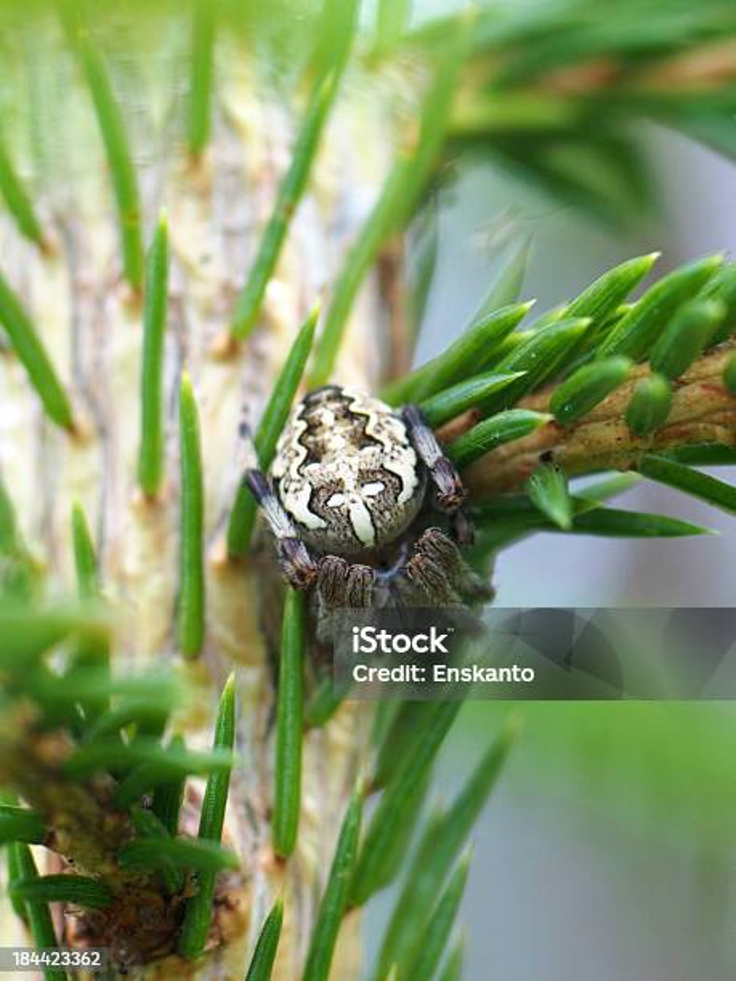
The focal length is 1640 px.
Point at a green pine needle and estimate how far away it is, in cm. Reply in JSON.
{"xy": [390, 204], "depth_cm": 7.8}
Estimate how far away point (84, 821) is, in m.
0.054
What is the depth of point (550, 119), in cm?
9.1
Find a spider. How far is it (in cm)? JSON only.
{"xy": [366, 507], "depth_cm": 6.6}
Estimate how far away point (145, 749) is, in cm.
5.1
